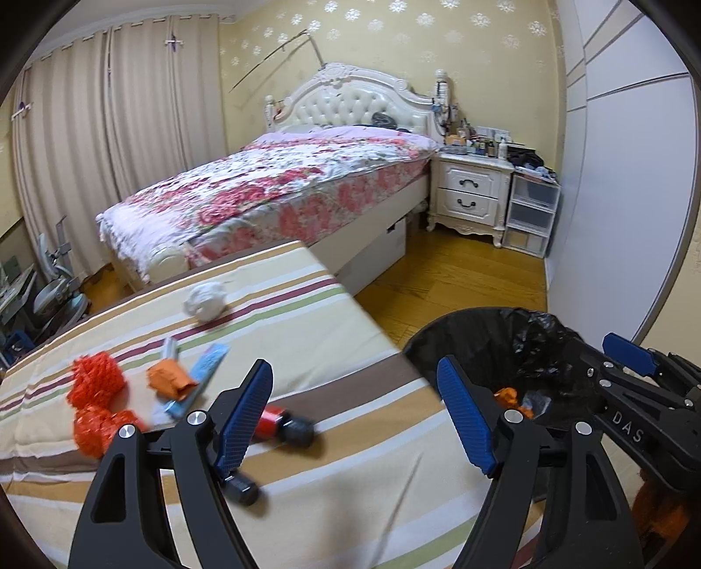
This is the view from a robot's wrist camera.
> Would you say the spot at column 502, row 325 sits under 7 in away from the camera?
no
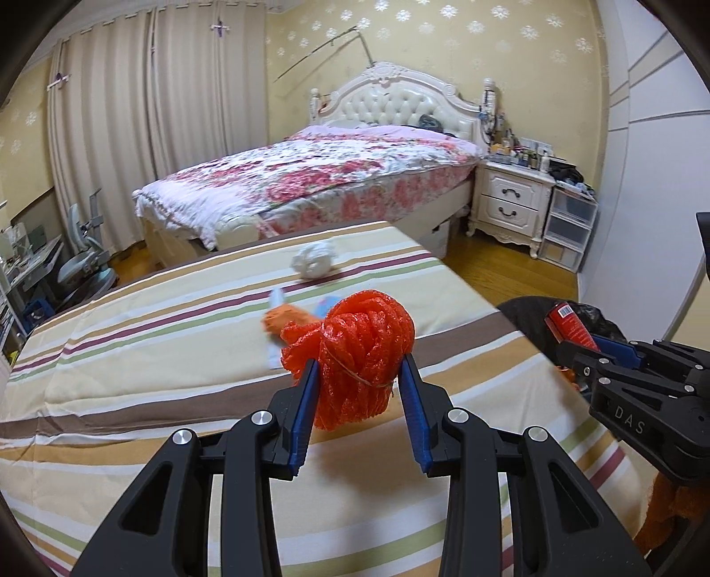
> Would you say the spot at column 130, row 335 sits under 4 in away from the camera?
no
